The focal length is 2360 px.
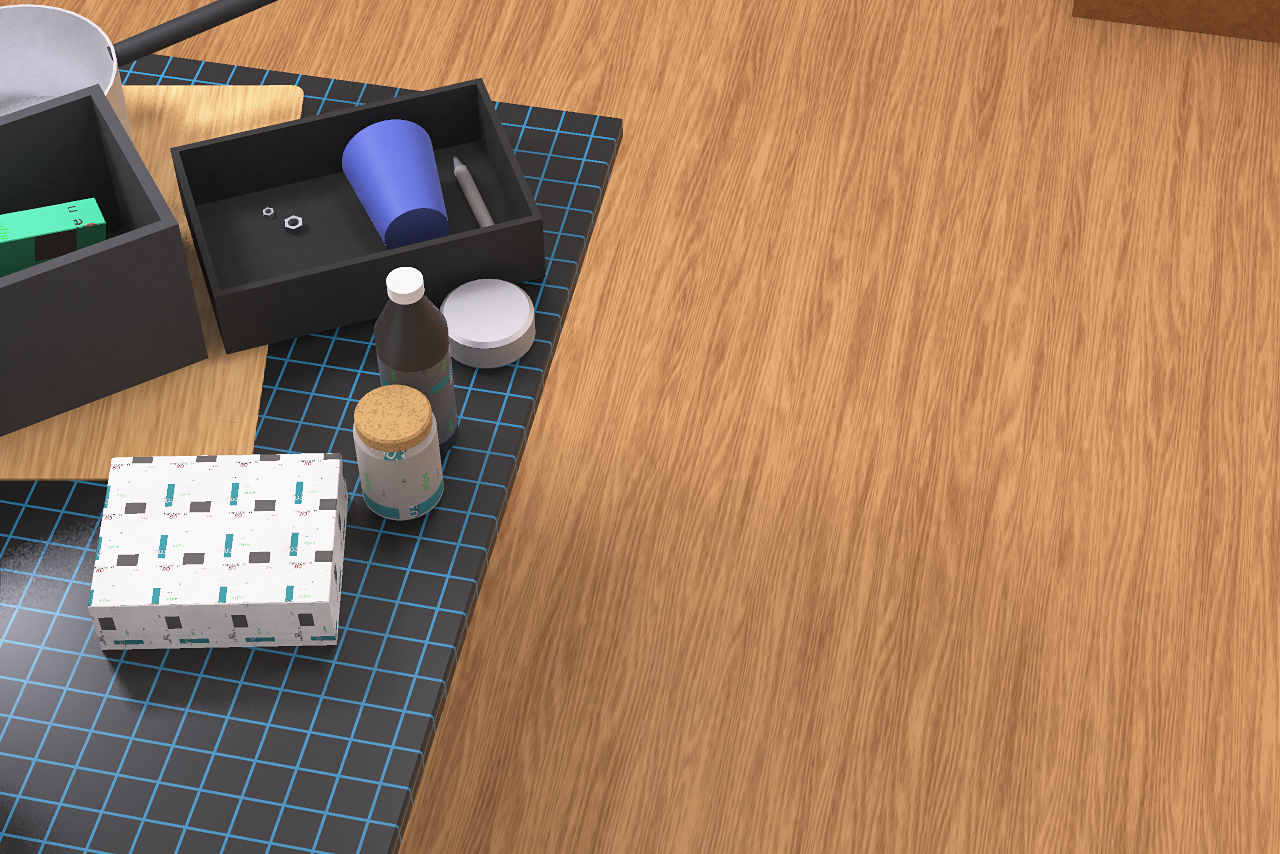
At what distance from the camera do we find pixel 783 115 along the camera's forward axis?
134.07 inches

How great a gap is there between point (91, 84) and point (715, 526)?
99.5 cm

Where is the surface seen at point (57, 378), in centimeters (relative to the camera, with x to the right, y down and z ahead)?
(-50.5, -4.2, 204.4)

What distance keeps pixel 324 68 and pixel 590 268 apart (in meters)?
0.572

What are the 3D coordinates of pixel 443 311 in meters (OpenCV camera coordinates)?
(-0.176, -0.103, 2.107)

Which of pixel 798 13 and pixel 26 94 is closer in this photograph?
pixel 26 94

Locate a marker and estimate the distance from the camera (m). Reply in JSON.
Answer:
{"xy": [472, 194], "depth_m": 2.225}

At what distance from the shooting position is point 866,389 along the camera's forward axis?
306.8 centimetres

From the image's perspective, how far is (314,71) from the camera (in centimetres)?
347.5

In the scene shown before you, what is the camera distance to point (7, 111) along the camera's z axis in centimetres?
232.3

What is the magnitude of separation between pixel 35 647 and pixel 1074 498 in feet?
4.802

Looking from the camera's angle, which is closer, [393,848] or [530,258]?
[393,848]

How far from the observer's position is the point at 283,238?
2.208 m

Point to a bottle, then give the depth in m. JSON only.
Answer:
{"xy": [417, 349], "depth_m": 1.937}

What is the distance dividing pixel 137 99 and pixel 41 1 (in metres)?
1.349

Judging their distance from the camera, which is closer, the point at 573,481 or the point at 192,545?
the point at 192,545

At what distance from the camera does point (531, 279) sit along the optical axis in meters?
2.175

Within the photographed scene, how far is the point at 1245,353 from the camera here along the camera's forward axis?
3.103m

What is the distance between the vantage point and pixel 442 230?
7.081 feet
